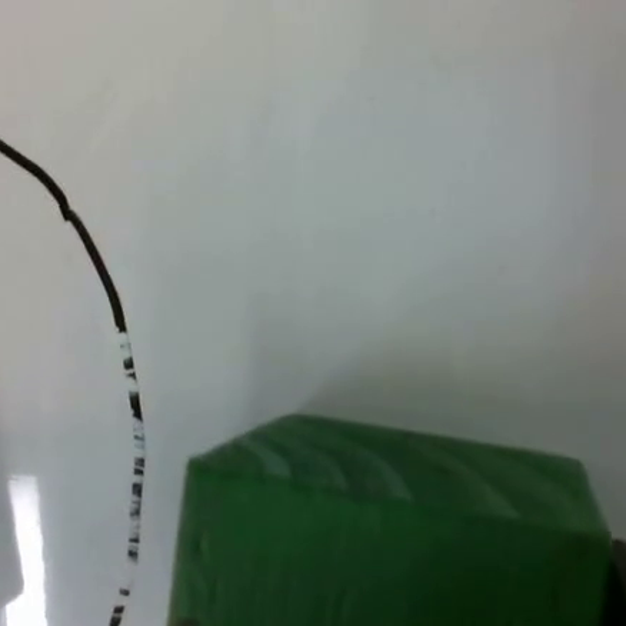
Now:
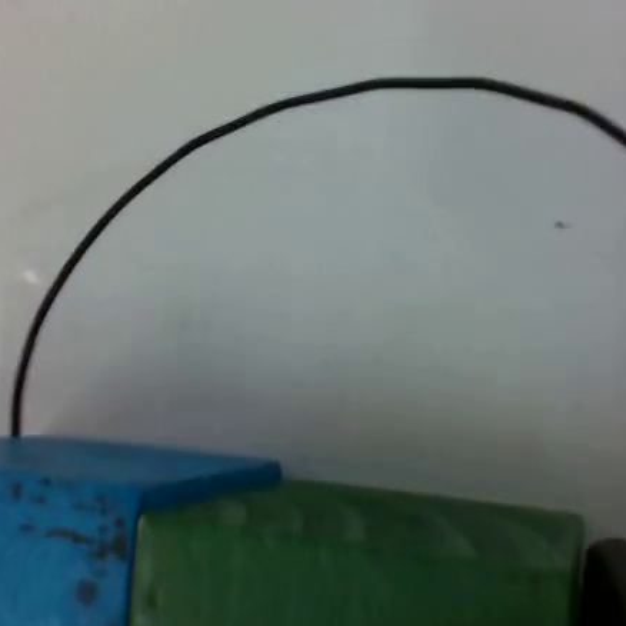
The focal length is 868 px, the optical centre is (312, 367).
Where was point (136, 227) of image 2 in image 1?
out of view
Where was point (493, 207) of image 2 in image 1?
out of view
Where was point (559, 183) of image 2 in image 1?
out of view
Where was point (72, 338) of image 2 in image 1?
out of view
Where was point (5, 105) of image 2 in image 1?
out of view
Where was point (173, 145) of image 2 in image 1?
out of view
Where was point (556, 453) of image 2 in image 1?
[1, 426]
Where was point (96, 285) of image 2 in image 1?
out of view
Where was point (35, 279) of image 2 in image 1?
out of view
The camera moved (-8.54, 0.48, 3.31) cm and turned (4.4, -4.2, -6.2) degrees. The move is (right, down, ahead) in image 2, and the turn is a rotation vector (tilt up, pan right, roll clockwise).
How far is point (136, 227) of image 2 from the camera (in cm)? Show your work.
Same point in image 1: out of view, so can't triangulate
Estimated depth ≈ 15.9 cm
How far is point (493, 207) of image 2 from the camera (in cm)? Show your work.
Same point in image 1: out of view, so can't triangulate
Estimated depth ≈ 14.0 cm
